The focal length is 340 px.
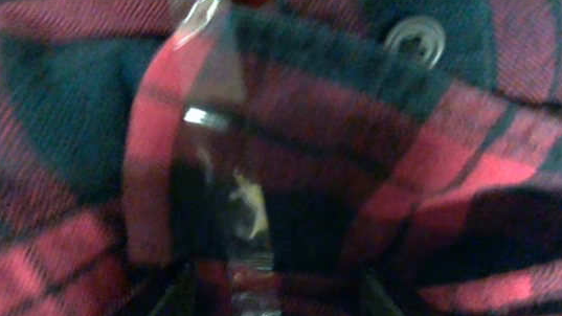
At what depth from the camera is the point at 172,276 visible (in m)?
0.082

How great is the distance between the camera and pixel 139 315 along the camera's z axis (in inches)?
2.59

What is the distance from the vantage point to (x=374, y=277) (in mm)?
80

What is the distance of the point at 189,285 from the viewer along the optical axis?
0.092m

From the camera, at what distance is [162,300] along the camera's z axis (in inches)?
2.88

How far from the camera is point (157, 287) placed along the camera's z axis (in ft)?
0.250
